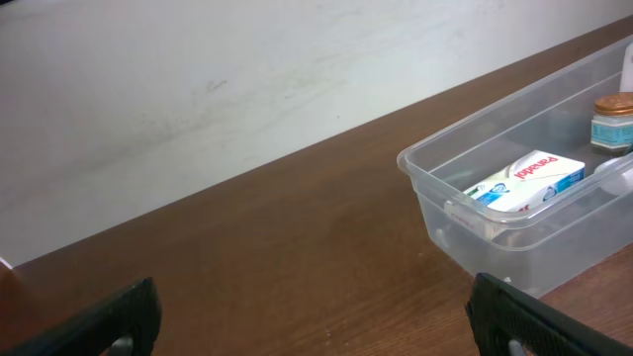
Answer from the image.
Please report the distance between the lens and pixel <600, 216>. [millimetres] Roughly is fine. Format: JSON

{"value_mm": 227}

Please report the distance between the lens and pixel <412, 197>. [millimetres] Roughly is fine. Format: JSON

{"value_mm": 394}

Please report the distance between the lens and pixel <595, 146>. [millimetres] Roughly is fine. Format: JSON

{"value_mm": 351}

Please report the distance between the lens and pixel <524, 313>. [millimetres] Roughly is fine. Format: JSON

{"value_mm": 70}

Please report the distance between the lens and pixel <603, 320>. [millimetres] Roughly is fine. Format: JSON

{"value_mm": 215}

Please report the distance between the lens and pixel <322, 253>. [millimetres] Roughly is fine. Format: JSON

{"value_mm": 364}

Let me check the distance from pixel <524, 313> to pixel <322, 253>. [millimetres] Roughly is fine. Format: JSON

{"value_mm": 302}

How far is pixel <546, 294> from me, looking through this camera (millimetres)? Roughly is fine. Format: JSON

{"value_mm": 242}

